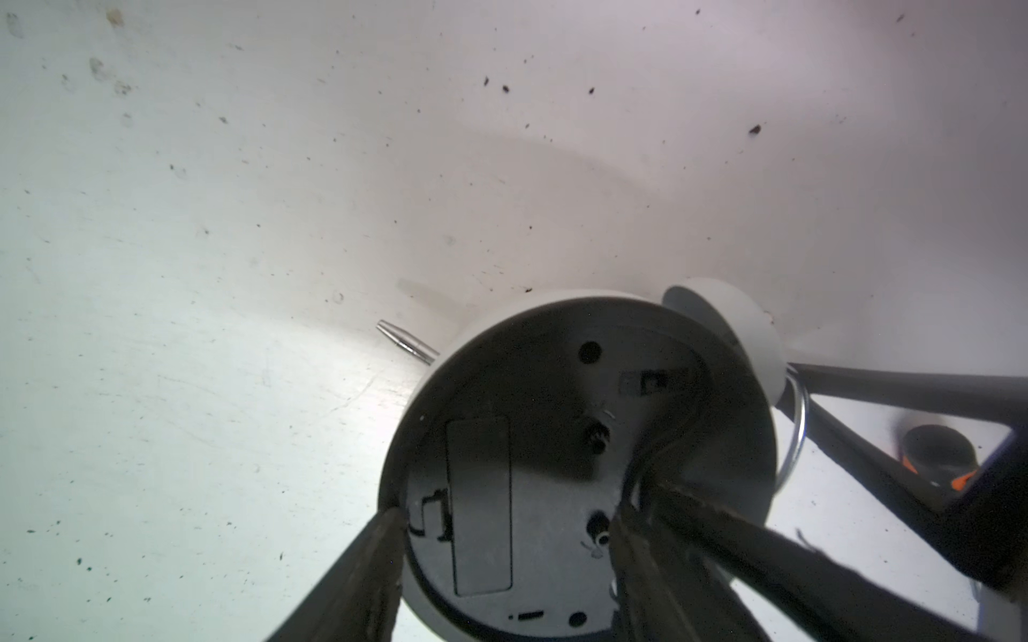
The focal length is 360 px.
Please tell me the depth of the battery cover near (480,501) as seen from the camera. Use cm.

It's roughly 9.8 cm from the lens.

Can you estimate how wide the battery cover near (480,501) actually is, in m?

0.017 m

